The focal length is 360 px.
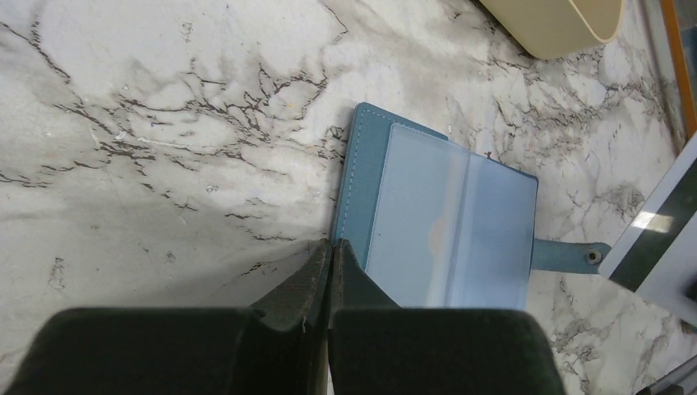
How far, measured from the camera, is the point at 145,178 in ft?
0.375

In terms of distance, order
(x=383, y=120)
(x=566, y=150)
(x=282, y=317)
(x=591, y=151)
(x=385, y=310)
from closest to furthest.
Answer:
1. (x=385, y=310)
2. (x=282, y=317)
3. (x=383, y=120)
4. (x=566, y=150)
5. (x=591, y=151)

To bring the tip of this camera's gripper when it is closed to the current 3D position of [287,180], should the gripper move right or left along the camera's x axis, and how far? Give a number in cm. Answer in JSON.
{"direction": "left", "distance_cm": 1.9}

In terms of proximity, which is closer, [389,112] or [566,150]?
[389,112]

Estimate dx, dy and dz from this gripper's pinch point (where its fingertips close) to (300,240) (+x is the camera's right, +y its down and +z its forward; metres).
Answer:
(-0.014, -0.003, -0.003)

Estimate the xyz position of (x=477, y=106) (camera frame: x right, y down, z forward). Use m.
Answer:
(0.076, -0.058, 0.215)

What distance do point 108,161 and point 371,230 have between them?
101 mm

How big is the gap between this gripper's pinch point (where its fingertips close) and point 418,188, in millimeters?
54

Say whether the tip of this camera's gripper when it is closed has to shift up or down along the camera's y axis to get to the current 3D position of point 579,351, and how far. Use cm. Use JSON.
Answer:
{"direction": "down", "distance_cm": 10.7}

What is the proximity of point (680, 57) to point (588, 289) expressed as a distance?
29.6 cm

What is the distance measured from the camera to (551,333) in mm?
269

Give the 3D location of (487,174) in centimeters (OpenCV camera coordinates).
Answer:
(8.0, -1.6, 20.8)

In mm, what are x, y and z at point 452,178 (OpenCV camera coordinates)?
(54, -12, 190)

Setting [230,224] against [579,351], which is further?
[579,351]

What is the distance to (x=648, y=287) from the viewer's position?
0.514ft

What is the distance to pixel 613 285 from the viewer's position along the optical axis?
0.340 meters

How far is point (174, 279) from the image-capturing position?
11.9 cm

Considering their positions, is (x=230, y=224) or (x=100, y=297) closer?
(x=100, y=297)

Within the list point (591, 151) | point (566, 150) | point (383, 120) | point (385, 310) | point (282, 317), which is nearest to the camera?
point (385, 310)

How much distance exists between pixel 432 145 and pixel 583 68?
21.3cm

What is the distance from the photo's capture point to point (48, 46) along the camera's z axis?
0.330ft

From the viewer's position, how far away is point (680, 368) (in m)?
0.466

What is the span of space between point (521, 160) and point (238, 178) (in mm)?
194

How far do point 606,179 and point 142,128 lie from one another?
371mm

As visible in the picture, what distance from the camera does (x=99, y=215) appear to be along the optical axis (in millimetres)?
107

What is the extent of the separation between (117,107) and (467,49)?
183mm

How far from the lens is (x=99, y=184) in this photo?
107 millimetres
